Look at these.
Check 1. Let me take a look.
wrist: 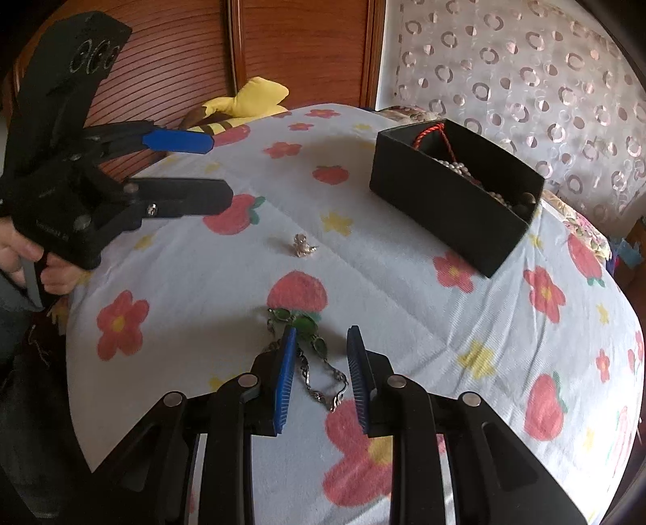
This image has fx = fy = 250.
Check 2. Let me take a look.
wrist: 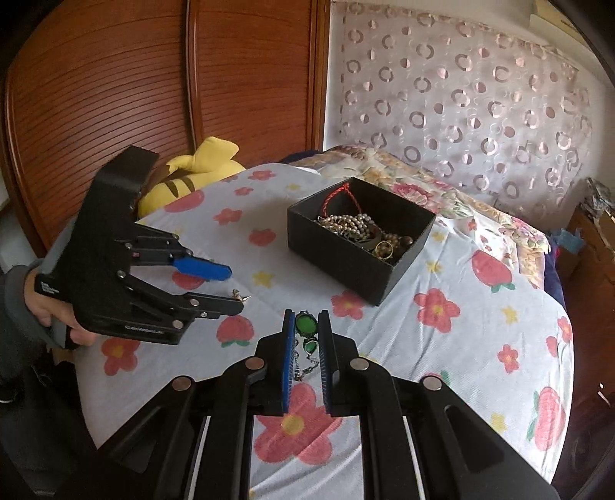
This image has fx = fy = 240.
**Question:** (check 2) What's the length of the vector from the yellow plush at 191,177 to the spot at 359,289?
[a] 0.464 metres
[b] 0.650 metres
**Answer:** [b] 0.650 metres

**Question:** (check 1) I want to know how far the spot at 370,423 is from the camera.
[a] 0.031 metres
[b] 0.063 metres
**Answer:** [b] 0.063 metres

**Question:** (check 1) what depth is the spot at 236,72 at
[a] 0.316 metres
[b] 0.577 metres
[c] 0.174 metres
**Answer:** [b] 0.577 metres

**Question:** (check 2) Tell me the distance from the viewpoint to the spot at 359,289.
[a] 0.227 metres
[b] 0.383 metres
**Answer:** [a] 0.227 metres

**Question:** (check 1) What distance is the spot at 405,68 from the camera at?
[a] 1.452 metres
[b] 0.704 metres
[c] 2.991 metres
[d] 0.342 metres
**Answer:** [a] 1.452 metres

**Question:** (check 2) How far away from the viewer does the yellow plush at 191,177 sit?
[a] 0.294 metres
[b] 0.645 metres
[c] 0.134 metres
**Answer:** [b] 0.645 metres

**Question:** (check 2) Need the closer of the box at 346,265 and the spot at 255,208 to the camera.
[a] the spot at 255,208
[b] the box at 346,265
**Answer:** [b] the box at 346,265

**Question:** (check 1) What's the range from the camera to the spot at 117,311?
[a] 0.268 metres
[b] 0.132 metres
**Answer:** [b] 0.132 metres

